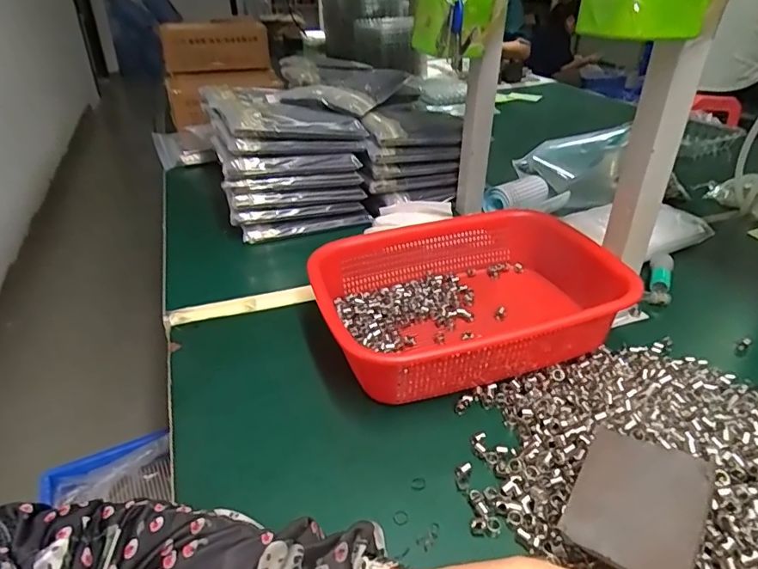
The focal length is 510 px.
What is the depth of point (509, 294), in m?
0.47
